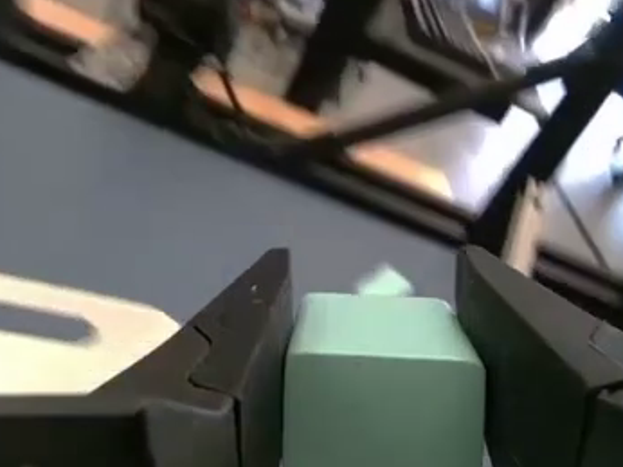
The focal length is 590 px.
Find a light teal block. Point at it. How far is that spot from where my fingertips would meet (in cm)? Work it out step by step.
Where the fingertips would meet: at (366, 283), depth ~ 11.0 cm
Light teal block: at (380, 374), depth ~ 8.0 cm
Forward = object depth - fingertip depth = 8.0 - 11.0 = -3.0 cm
Right of the fingertips ~ -0.1 cm
Down from the fingertips ~ 0.8 cm
Distance = sqrt(forward**2 + right**2 + down**2) = sqrt((-3.0)**2 + (-0.1)**2 + 0.8**2) = 3.1 cm
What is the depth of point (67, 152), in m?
0.460
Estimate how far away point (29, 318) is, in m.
0.269
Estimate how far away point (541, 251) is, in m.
0.660
